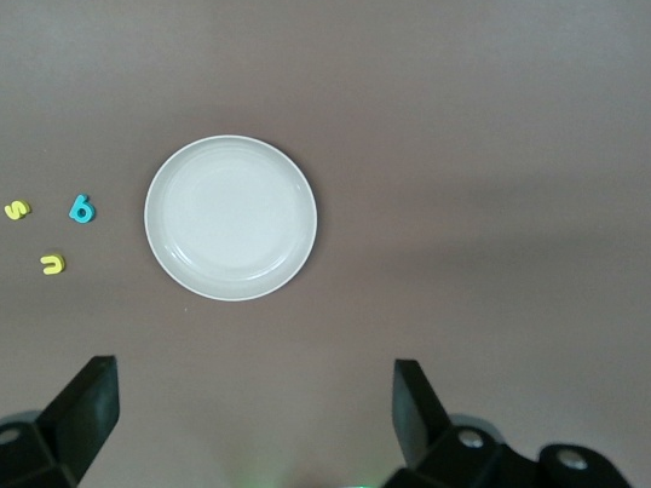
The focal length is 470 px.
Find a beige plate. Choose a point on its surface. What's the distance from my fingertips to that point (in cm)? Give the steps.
Where the fingertips would meet: at (260, 369), depth ≈ 16.4 cm
Beige plate: at (230, 217), depth ≈ 56.0 cm
Forward = object depth - fingertip depth = 56.0 - 16.4 = 39.6 cm
Right of the fingertips ≈ -6.1 cm
Down from the fingertips ≈ -3.8 cm
Distance = √(forward² + right² + down²) = √(39.6² + (-6.1)² + (-3.8)²) = 40.2 cm
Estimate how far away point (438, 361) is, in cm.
60.3
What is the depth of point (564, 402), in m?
0.613
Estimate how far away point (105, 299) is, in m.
0.590
